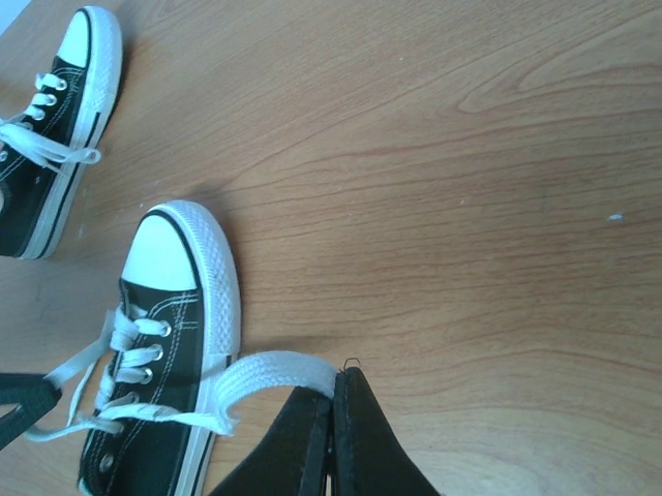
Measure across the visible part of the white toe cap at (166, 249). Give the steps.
True size ≈ 3.8 cm
Opposite edges: (157, 288), (173, 226)
Apparent size = √((173 - 157)² + (288 - 226)²) = 64 px
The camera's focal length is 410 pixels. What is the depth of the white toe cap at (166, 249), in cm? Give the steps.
Distance from the camera = focal length · true size / apparent size = 410 · 3.8 / 64 = 24.3 cm
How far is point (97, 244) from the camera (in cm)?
36.1
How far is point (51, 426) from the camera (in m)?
0.359
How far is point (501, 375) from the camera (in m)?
0.162
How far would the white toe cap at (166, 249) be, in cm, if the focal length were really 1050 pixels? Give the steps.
Distance from the camera = focal length · true size / apparent size = 1050 · 3.8 / 64 = 62.3 cm
